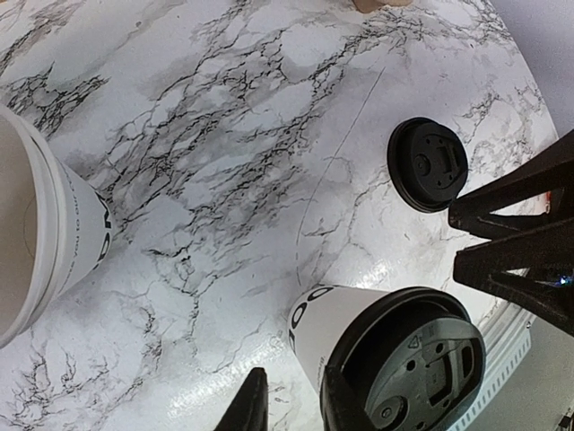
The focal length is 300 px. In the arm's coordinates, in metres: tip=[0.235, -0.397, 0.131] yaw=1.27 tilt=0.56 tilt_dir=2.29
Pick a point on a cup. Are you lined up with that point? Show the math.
Cup: at (314, 333)
Going straight down, the gripper lands at: (242, 304)
Error right in the picture ≈ 0.027 m
Error up in the picture ≈ -0.004 m
Picture right, in the arm's axes = (cos(yaw), sin(yaw)) = (cos(1.27), sin(1.27)) = (0.296, 0.955)
Picture up, in the arm's axes = (-sin(yaw), cos(yaw)) = (-0.955, 0.296)
Move = error right · picture right + error up · picture up = 0.027 · (0.296, 0.955) + (-0.004) · (-0.955, 0.296) = (0.012, 0.025) m
New position = tip + move = (0.235, -0.397) + (0.012, 0.025) = (0.247, -0.372) m
Length of the move = √(0.012² + 0.025²) = 0.028 m
Lined up (within 0.02 m)? 0.028 ≥ 0.02, so no
